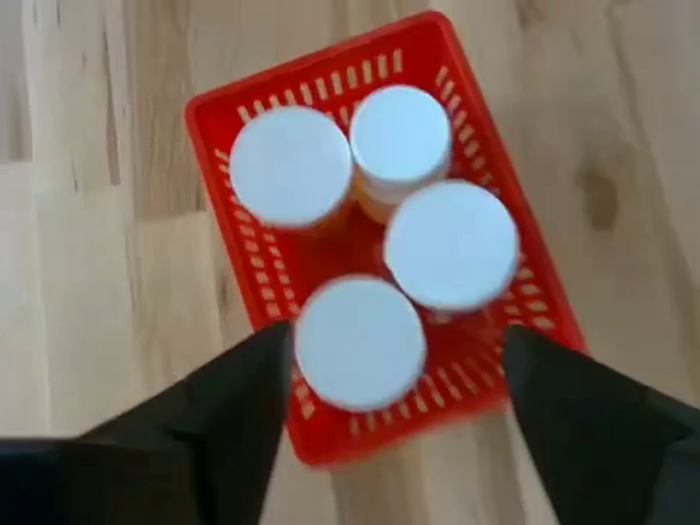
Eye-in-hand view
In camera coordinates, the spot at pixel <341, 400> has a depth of 0.161 m.
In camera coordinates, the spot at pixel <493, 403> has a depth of 0.172 m.
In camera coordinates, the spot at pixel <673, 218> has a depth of 0.228 m.
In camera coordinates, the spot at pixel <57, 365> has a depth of 0.241 m.
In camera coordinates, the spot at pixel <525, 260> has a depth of 0.182 m.
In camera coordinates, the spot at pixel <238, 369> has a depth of 0.079 m.
